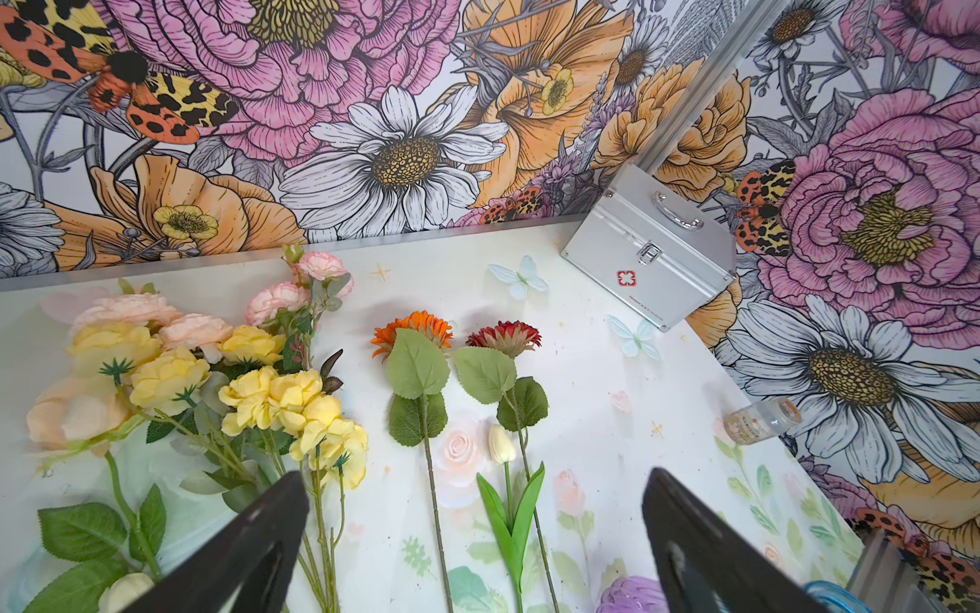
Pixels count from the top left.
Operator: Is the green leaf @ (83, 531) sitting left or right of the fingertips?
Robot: Left!
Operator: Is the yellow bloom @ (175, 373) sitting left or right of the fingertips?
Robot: Left!
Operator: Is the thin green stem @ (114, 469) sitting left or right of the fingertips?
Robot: Left!
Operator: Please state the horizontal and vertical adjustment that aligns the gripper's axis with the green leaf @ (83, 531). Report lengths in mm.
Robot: You'd move 314mm left and 191mm down.
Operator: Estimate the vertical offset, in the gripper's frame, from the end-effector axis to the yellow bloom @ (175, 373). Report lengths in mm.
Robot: Go 105mm down.
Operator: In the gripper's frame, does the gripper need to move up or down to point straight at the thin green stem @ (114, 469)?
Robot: Move down.
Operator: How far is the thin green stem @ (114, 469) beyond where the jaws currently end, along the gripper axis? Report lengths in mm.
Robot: The thin green stem @ (114, 469): 141mm.
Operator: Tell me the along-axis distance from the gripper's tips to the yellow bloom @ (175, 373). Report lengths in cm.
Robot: 17.9cm along the approach axis.
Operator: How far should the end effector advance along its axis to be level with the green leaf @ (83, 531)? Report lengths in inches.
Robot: Approx. 4.0in.
